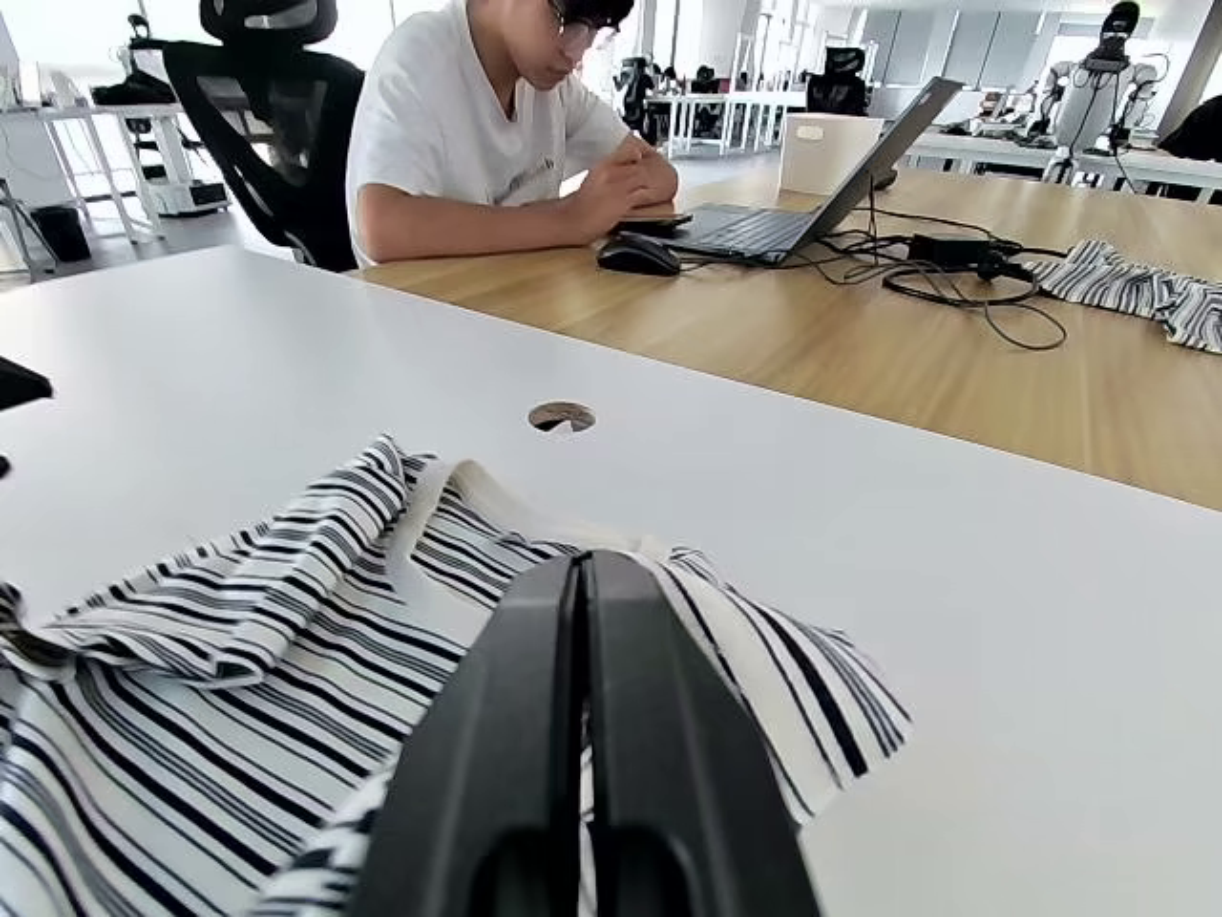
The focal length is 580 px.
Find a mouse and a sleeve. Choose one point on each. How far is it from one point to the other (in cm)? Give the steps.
Mouse: pixel (631, 253), depth ≈ 66.0 cm
Sleeve: pixel (596, 128), depth ≈ 86.4 cm
Difference across the image ≈ 27.4 cm
Depth difference = 86.4 - 66.0 = 20.4 cm
Total distance = sqrt(difference across the image^2 + depth difference^2) = sqrt(27.4^2 + 20.4^2) = 34.2 cm
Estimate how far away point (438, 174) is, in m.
0.736
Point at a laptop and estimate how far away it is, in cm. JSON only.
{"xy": [736, 234], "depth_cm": 76.4}
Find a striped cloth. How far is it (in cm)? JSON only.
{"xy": [205, 725], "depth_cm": 18.7}
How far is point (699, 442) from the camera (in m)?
0.350
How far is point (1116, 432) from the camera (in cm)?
38.9
